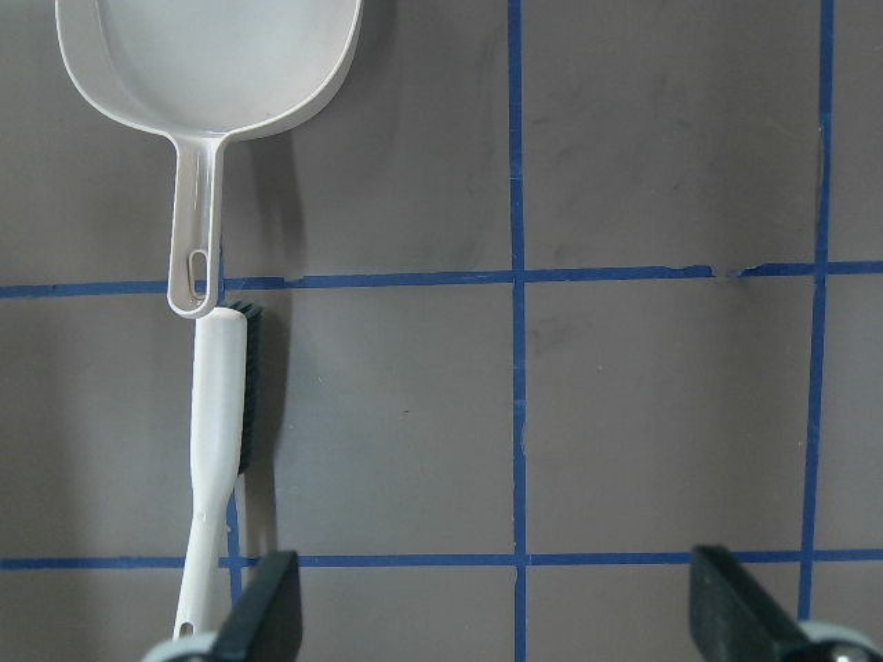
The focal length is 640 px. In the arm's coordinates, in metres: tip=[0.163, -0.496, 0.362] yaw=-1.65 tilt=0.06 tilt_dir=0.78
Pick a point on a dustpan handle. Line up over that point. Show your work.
Dustpan handle: pixel (195, 255)
Going straight down, the gripper lands at: (480, 377)
Error right in the image ≈ -0.214 m
Error up in the image ≈ 0.100 m
Image right, in the arm's axes = (cos(yaw), sin(yaw)) = (cos(-1.65), sin(-1.65)) = (-0.079, -0.997)
Image up, in the arm's axes = (-sin(yaw), cos(yaw)) = (0.997, -0.079)
Move = error right × image right + error up × image up = -0.214 × (-0.079, -0.997) + 0.100 × (0.997, -0.079) = (0.117, 0.205) m
Goal = tip + move = (0.163, -0.496) + (0.117, 0.205) = (0.280, -0.291) m
Length of the move = √(0.117² + 0.205²) = 0.236 m
Lined up already (within 0.02 m)? 0.236 ≥ 0.02, so no
